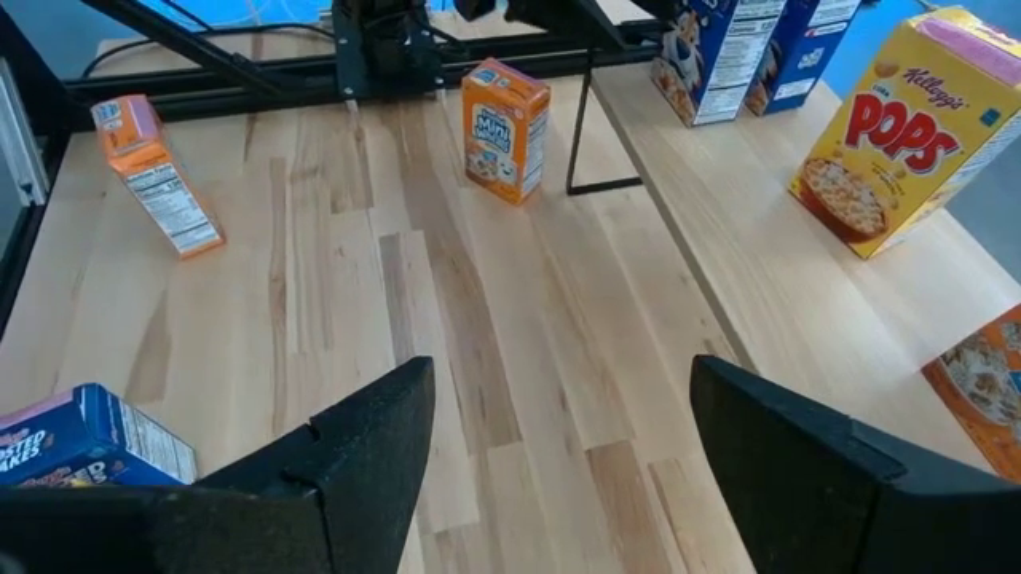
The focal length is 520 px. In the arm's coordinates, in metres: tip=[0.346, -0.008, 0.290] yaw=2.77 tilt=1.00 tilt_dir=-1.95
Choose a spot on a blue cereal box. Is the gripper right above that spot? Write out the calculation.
Blue cereal box: pixel (814, 24)
Where the gripper would land: below the image
Gap right in the image ≈ 0.189 m
Gap up in the image ≈ 0.301 m
Image right, in the arm's axes = (cos(yaw), sin(yaw)) = (cos(2.77), sin(2.77)) = (-0.932, 0.363)
Image up, in the arm's axes = (-sin(yaw), cos(yaw)) = (-0.363, -0.932)
Move = gap right × image right + gap up × image up = 0.189 × (-0.932, 0.363) + 0.301 × (-0.363, -0.932) = (-0.285, -0.212) m
Target = tip + move = (0.346, -0.008) + (-0.285, -0.212) = (0.061, -0.220) m
Distance to move = √((-0.285)² + (-0.212)²) = 0.355 m
Lined up (within 0.02 m)? 0.355 ≥ 0.02, so no
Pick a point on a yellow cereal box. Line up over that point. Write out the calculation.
Yellow cereal box: pixel (927, 120)
Where the gripper would land: below the image
Gap right in the image ≈ 0.205 m
Gap up in the image ≈ 0.183 m
Image right, in the arm's axes = (cos(yaw), sin(yaw)) = (cos(2.77), sin(2.77)) = (-0.932, 0.363)
Image up, in the arm's axes = (-sin(yaw), cos(yaw)) = (-0.363, -0.932)
Move = gap right × image right + gap up × image up = 0.205 × (-0.932, 0.363) + 0.183 × (-0.363, -0.932) = (-0.257, -0.096) m
Target = tip + move = (0.346, -0.008) + (-0.257, -0.096) = (0.089, -0.104) m
Distance to move = √((-0.257)² + (-0.096)²) = 0.274 m
Lined up before the move (within 0.02 m)? 0.274 ≥ 0.02, so no
